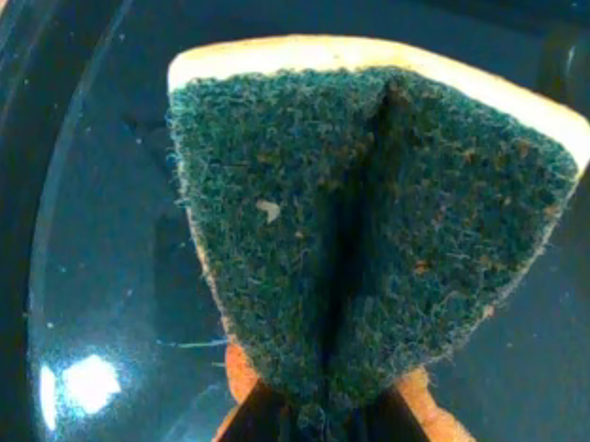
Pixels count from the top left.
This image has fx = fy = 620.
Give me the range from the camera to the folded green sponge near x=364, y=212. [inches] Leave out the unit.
3.1
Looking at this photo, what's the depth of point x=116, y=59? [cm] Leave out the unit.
15.7
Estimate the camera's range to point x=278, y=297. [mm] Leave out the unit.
77
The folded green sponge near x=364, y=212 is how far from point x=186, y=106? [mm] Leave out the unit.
26
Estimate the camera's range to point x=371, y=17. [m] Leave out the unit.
0.161
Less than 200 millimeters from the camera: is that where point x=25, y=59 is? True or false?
true
